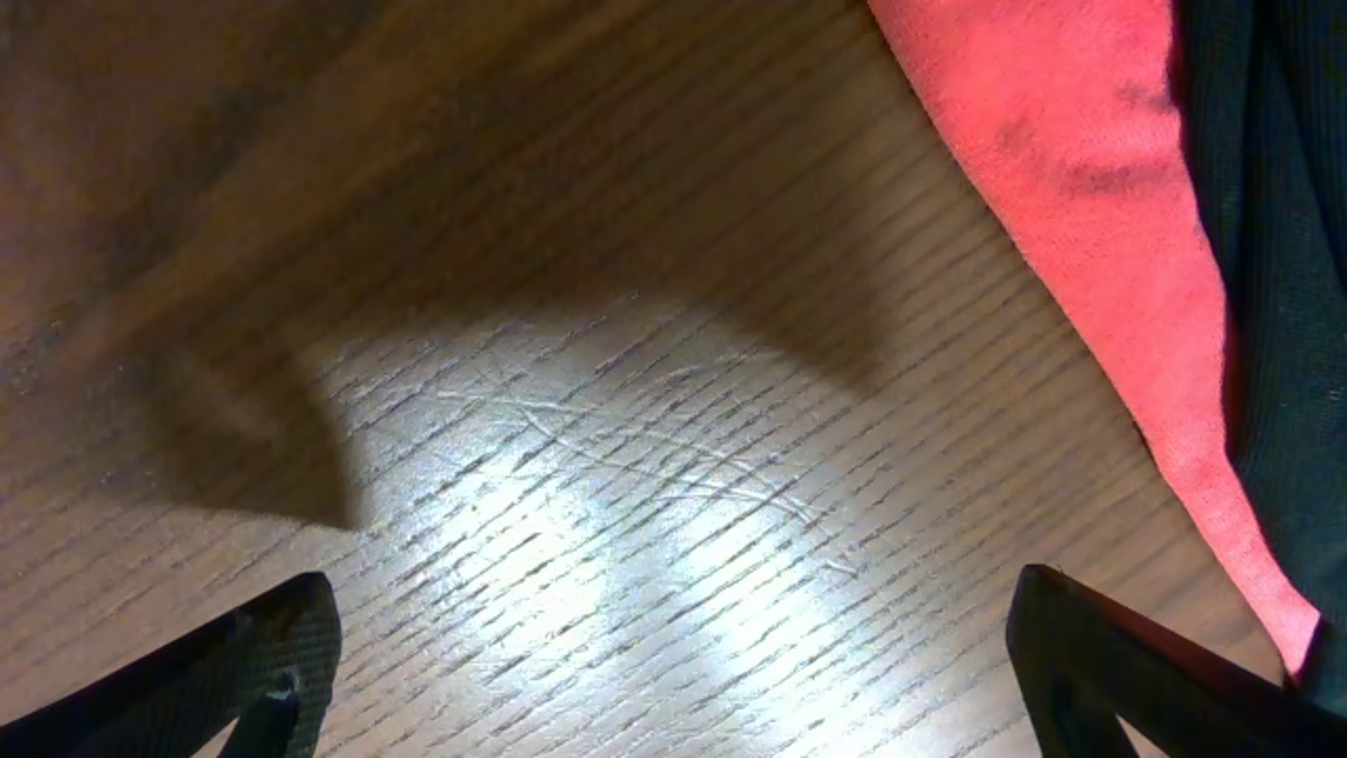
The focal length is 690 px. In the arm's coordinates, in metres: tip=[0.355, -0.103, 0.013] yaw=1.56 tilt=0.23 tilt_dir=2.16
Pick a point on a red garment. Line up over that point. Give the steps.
Red garment: at (1040, 74)
Going straight down, the gripper lands at: (640, 539)
Offset right in the image ≈ 0.058 m
Offset up in the image ≈ 0.075 m
Image right, in the arm's axes = (cos(yaw), sin(yaw)) = (cos(1.56), sin(1.56)) = (0.011, 1.000)
Image up, in the arm's axes = (-sin(yaw), cos(yaw)) = (-1.000, 0.011)
Move = offset right × image right + offset up × image up = 0.058 × (0.011, 1.000) + 0.075 × (-1.000, 0.011) = (-0.074, 0.059) m
Target = tip + move = (0.355, -0.103) + (-0.074, 0.059) = (0.281, -0.044) m
Length of the move = √((-0.074)² + 0.059²) = 0.095 m
Lined up to begin with (within 0.02 m)? 0.095 ≥ 0.02, so no
